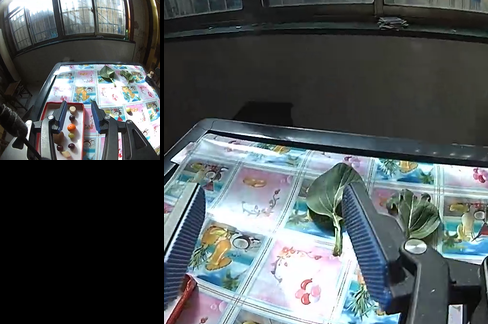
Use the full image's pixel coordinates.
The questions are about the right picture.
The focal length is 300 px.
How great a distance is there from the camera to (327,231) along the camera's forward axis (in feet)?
1.68

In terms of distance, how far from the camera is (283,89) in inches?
53.22

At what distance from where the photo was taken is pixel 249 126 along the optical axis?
30.63 inches

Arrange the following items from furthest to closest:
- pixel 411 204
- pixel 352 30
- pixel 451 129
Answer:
1. pixel 451 129
2. pixel 352 30
3. pixel 411 204

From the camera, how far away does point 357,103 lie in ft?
4.38

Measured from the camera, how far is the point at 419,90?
4.052ft

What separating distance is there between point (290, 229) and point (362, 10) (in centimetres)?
105.5

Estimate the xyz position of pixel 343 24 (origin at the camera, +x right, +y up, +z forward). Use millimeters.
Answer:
(90, 572, 1157)

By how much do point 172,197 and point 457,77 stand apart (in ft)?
3.81

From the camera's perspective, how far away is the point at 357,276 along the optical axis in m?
0.44

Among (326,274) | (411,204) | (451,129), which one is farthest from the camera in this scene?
(451,129)

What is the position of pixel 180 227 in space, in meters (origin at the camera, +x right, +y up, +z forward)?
(-0.044, -0.022, 0.083)

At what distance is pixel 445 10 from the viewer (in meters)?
1.09

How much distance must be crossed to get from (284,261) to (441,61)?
103.7 cm

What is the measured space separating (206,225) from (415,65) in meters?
1.03

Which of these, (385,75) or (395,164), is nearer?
(395,164)

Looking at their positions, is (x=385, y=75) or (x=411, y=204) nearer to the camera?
(x=411, y=204)

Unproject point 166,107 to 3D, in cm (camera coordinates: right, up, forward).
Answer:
(-93.9, 31.0, 155.5)

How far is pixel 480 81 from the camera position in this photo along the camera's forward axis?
114.8 centimetres

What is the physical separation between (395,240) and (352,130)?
4.481 feet

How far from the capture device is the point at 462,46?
107.0cm

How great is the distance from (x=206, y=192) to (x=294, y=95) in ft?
2.86

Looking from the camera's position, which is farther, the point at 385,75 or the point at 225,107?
the point at 225,107
